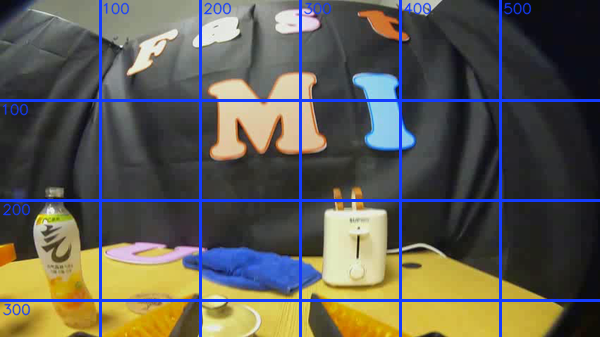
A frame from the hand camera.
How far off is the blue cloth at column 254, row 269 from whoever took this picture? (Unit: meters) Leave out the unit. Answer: 0.455
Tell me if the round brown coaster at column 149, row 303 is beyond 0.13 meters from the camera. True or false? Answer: true
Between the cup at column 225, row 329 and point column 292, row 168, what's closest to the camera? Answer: cup at column 225, row 329
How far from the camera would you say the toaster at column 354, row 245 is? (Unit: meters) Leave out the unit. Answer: 0.420
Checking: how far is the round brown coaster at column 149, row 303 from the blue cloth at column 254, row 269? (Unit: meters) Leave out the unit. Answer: 0.252
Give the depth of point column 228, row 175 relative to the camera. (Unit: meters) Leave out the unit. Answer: 0.757
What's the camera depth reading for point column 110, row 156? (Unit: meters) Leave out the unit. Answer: 0.737
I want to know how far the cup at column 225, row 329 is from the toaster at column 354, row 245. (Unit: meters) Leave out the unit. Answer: 0.324
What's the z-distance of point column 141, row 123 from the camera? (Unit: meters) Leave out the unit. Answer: 0.804
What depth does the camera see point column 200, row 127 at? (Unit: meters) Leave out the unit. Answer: 0.782
